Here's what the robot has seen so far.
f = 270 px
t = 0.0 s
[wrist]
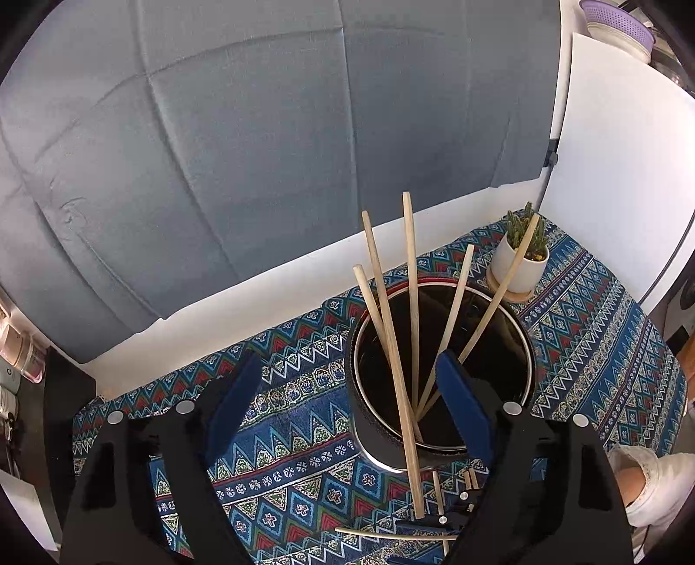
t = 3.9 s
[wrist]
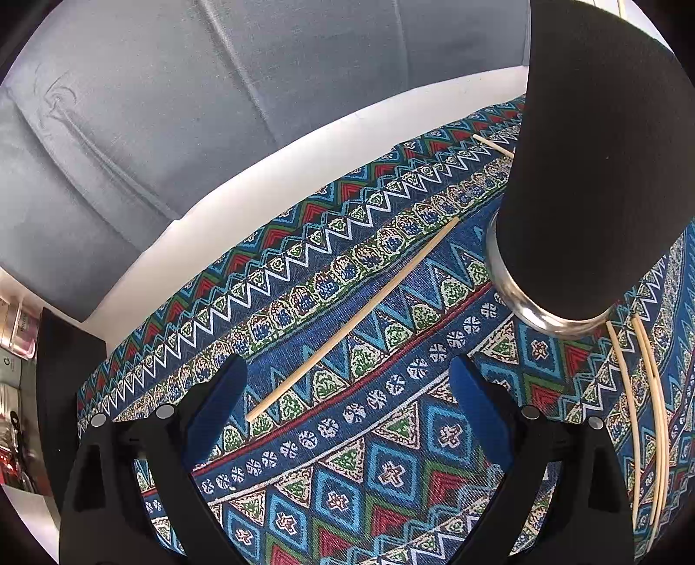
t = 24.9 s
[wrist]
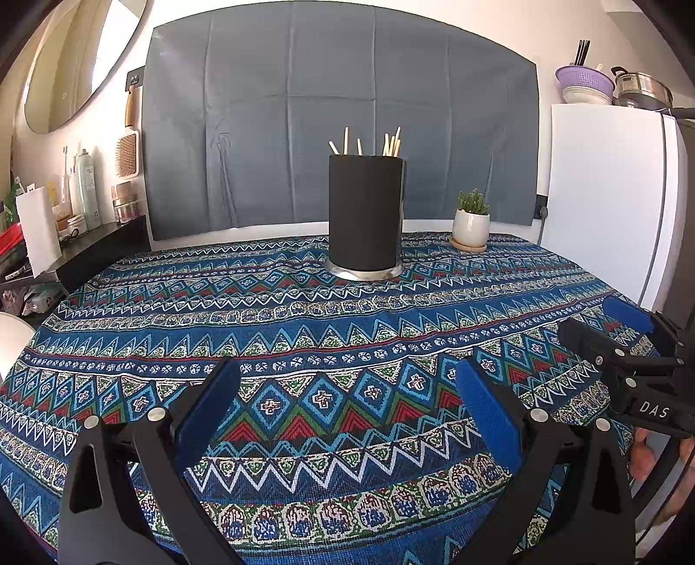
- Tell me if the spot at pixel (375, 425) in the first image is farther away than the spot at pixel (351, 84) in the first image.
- No
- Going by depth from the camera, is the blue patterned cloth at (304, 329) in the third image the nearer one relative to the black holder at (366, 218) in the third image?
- Yes
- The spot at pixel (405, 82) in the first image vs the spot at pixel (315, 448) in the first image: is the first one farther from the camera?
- Yes
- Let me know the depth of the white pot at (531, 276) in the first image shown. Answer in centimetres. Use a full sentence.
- The estimated depth of the white pot at (531, 276) in the first image shown from the camera is 28.9cm.
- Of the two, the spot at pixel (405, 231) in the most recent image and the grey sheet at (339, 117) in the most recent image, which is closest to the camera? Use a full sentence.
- When the spot at pixel (405, 231) in the most recent image and the grey sheet at (339, 117) in the most recent image are compared by distance to the camera, the closer is the grey sheet at (339, 117) in the most recent image.
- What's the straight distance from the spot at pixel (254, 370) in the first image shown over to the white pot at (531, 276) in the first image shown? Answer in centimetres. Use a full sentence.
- The 3D distance between the spot at pixel (254, 370) in the first image shown and the white pot at (531, 276) in the first image shown comes to 33.9cm.
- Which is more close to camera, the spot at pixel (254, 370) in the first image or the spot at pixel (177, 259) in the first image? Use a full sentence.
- The spot at pixel (254, 370) in the first image and the spot at pixel (177, 259) in the first image differ in depth, and the closer of them is the spot at pixel (254, 370) in the first image.
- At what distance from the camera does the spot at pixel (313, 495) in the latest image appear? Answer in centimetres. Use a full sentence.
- The scene depth at the spot at pixel (313, 495) in the latest image is 11.0cm.
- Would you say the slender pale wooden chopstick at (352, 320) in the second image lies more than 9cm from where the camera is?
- Yes
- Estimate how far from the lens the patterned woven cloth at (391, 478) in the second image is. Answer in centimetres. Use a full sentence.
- From where the picture was taken, the patterned woven cloth at (391, 478) in the second image is about 11.3cm away.
